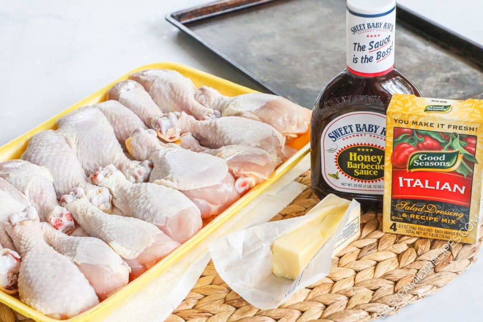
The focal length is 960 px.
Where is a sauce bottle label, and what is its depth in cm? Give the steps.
Location: (355, 152)
Edge pixels: (352, 192), (357, 112)
Apparent span = √((357 - 352)² + (192 - 112)²) = 80 px
Real span ≈ 7.7 cm
Distance = focal length × real span / apparent span = 960 × 7.7 / 80 = 92.4 cm
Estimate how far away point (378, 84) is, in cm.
88.9
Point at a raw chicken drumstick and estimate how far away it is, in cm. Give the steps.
Location: (224, 132)
Edge pixels: (158, 122), (284, 142)
Apparent span = √((284 - 158)² + (142 - 122)²) = 128 px
Real span ≈ 13.5 cm
Distance = focal length × real span / apparent span = 960 × 13.5 / 128 = 101.2 cm
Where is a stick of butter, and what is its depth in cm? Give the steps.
Location: (314, 236)
Edge pixels: (272, 269), (359, 207)
Apparent span = √((359 - 272)² + (269 - 207)²) = 107 px
Real span ≈ 9.9 cm
Distance = focal length × real span / apparent span = 960 × 9.9 / 107 = 88.8 cm
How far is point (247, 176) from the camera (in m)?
0.96
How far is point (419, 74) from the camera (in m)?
1.21
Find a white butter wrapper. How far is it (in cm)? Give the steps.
Location: (258, 258)
Edge pixels: (220, 276), (359, 232)
Apparent span = √((359 - 220)² + (276 - 232)²) = 146 px
Real span ≈ 13.6 cm
Distance = focal length × real span / apparent span = 960 × 13.6 / 146 = 89.4 cm
